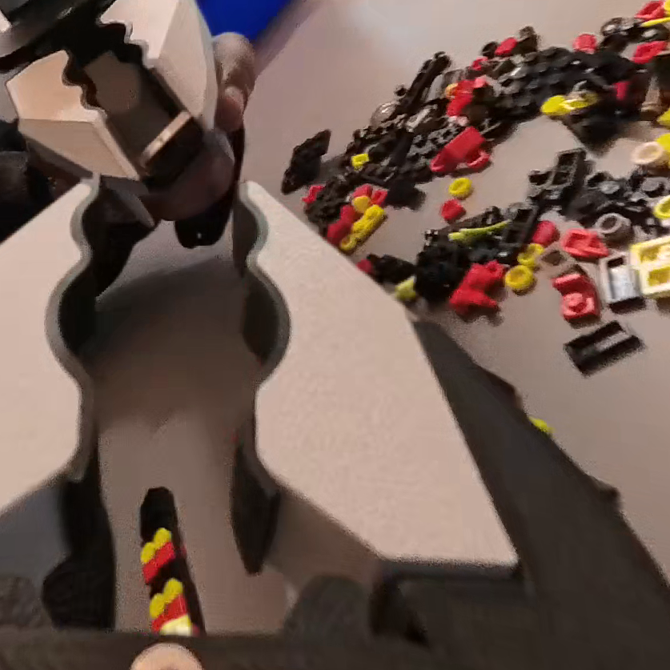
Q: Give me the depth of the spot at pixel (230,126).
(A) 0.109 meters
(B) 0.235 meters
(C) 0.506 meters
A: B
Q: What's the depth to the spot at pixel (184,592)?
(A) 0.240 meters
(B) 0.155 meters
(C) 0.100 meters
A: A
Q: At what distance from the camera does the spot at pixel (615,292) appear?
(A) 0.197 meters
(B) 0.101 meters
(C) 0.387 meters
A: A
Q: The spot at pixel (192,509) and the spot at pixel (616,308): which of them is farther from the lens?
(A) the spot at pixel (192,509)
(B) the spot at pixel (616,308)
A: A
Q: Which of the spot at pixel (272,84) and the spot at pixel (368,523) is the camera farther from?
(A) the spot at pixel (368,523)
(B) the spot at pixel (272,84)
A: B
